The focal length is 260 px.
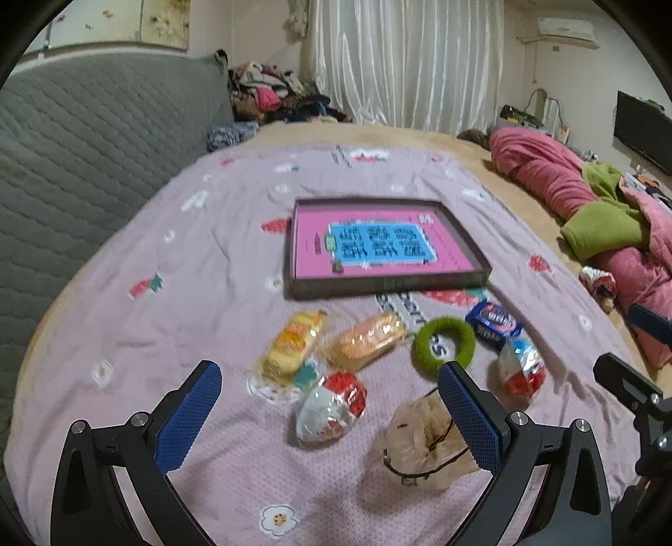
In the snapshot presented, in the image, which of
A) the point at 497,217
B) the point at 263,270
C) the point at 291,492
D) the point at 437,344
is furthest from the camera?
the point at 497,217

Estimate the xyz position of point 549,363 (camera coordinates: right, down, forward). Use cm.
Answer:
(28.6, 9.9, 24.2)

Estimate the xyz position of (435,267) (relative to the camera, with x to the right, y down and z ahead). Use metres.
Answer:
(0.164, -0.032, 0.388)

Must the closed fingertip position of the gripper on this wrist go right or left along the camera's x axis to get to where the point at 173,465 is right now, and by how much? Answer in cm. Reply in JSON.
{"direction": "left", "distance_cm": 5.0}

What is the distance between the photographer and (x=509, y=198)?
649 millimetres

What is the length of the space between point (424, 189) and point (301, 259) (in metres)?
0.394

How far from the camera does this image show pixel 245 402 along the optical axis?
22.3 centimetres

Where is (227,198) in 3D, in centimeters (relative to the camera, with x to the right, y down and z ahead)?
(-24.2, -20.9, 54.3)

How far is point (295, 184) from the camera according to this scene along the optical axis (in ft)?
1.908

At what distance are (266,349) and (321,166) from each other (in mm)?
582

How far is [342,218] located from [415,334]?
280 mm

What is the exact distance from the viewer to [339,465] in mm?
183

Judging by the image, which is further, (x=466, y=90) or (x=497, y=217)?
(x=466, y=90)

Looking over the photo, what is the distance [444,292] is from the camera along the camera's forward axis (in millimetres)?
352

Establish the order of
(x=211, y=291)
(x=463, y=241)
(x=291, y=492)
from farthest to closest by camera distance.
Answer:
1. (x=463, y=241)
2. (x=211, y=291)
3. (x=291, y=492)

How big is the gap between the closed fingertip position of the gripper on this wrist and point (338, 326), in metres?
0.177

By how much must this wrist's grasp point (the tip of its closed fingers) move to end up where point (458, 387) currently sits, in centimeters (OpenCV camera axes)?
(5.1, 0.5, -4.0)

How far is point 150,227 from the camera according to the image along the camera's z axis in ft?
1.477

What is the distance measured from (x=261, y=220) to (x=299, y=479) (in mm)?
432

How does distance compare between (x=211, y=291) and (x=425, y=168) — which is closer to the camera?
(x=211, y=291)

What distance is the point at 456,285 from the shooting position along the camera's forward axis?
356mm

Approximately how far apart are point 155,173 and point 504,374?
1.007 m

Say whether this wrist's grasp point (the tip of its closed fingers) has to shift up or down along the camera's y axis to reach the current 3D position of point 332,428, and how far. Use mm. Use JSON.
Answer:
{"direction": "down", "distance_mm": 76}

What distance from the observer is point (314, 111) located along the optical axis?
1646 mm

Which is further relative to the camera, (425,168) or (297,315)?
(425,168)

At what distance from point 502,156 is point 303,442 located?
1.115 m

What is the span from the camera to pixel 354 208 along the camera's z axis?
1.651 feet
